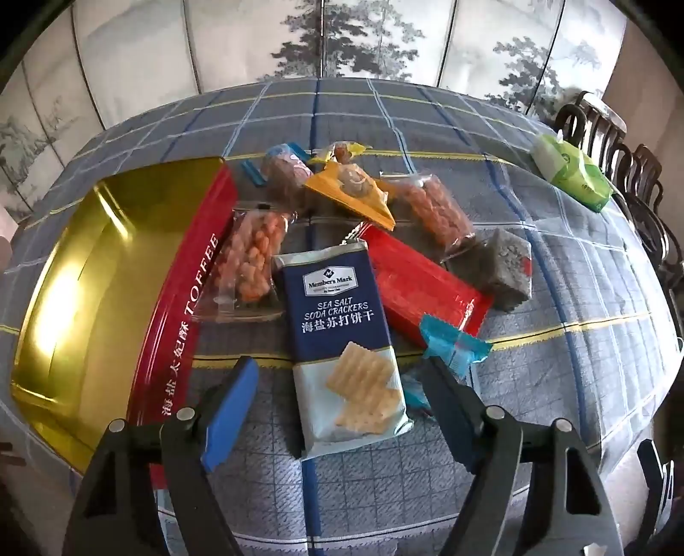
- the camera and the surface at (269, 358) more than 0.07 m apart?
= Yes.
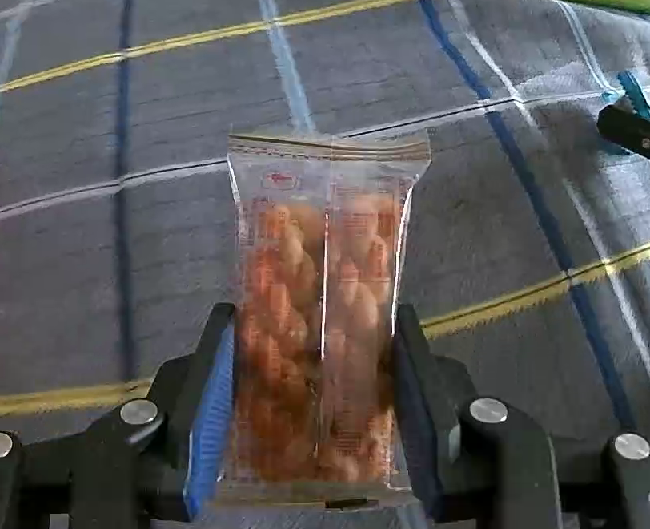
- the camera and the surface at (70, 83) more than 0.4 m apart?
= No.
